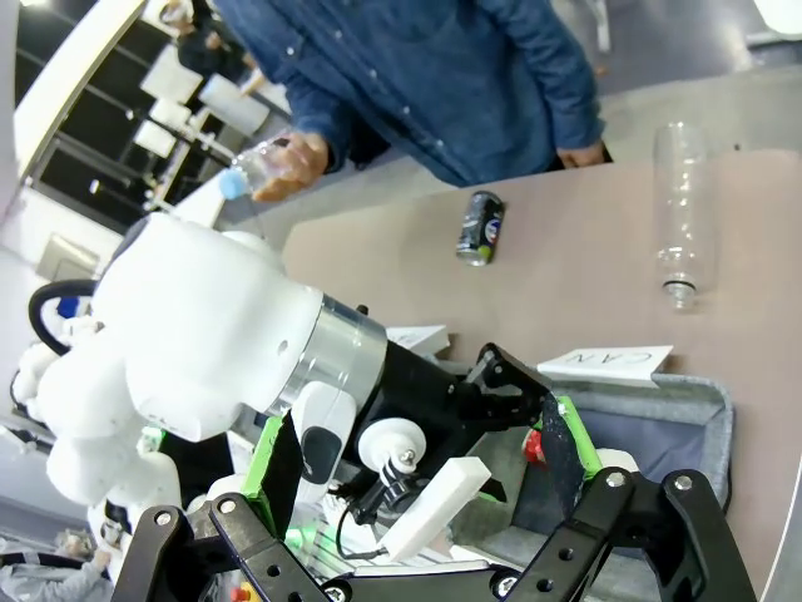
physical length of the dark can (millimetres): 123
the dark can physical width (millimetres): 59
